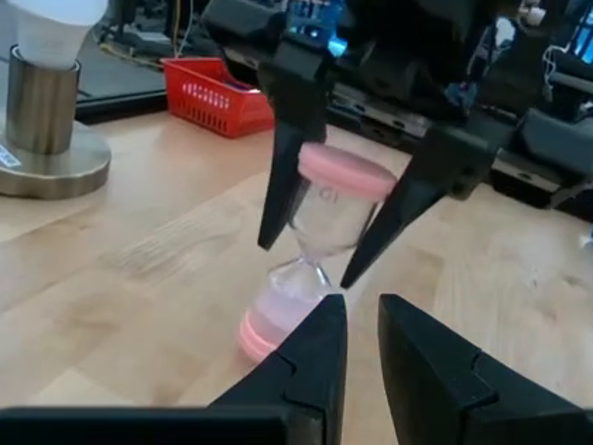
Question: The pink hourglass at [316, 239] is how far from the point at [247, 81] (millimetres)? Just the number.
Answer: 90

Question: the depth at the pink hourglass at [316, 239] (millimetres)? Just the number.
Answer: 201

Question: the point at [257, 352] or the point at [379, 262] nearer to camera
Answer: point at [257, 352]

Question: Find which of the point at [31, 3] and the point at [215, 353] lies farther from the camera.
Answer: point at [31, 3]

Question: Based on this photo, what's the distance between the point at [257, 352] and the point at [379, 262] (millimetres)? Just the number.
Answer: 153

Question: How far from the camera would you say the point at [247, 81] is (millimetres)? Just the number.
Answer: 232

